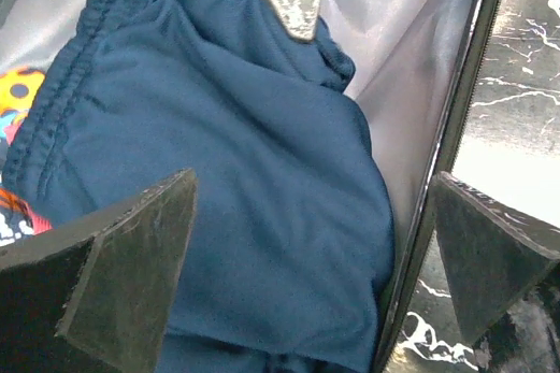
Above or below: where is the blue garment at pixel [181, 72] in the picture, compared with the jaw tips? above
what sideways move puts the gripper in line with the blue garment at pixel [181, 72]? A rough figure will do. left: 7 centimeters
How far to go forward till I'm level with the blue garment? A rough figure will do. roughly 8 centimeters
